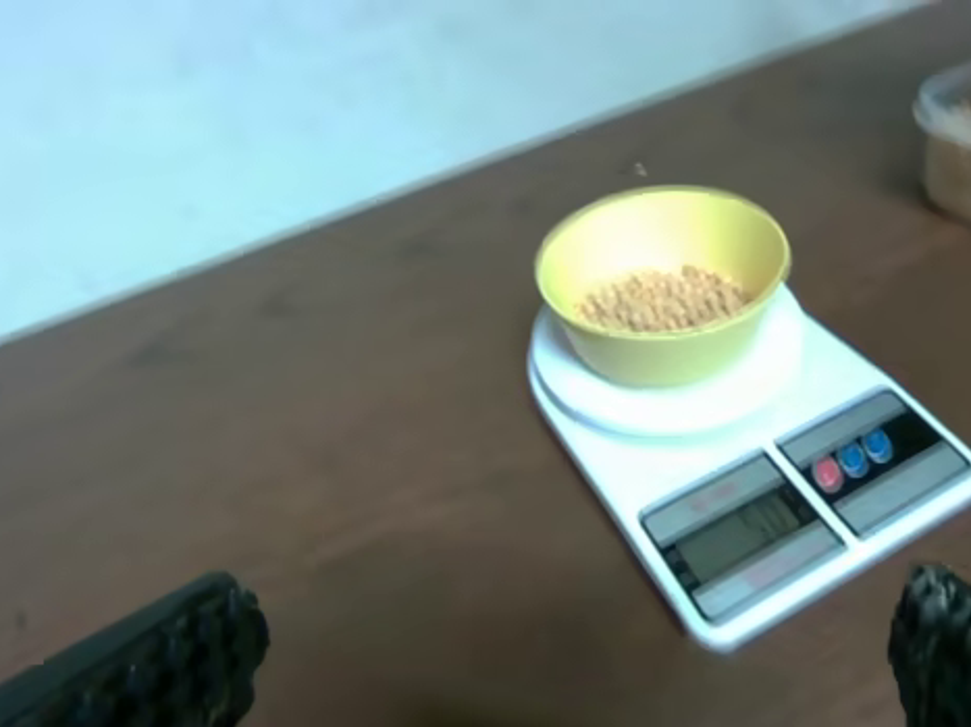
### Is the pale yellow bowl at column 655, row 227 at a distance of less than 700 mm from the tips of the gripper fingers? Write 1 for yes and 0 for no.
1

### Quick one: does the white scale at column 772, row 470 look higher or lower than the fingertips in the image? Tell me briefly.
In the image, the white scale at column 772, row 470 appears higher than the fingertips.

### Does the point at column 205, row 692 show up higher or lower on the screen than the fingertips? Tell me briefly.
The point at column 205, row 692 is lower in the shot.

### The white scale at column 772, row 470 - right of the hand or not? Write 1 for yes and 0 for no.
1

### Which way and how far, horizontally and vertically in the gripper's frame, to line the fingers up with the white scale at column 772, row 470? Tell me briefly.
It's 85 mm right and 98 mm down.

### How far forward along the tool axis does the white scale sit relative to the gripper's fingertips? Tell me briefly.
180 mm.

